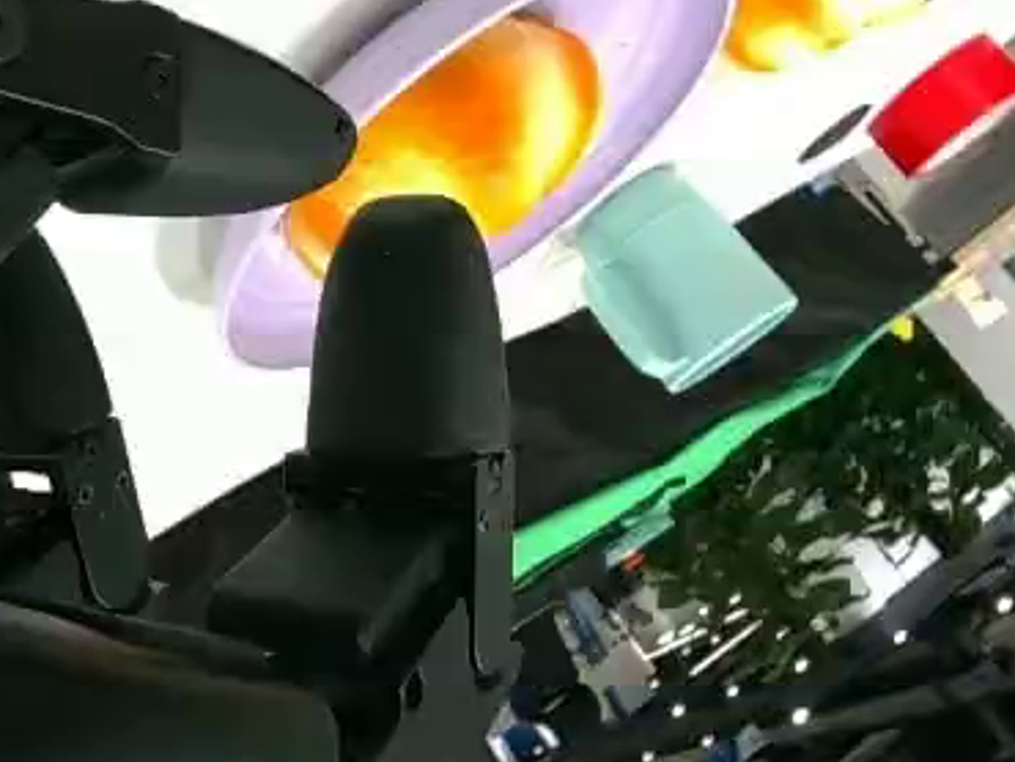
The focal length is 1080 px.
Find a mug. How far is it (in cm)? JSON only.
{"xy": [687, 286], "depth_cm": 52.0}
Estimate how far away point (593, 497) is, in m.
1.032
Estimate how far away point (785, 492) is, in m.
4.263
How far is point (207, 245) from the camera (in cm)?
33.0
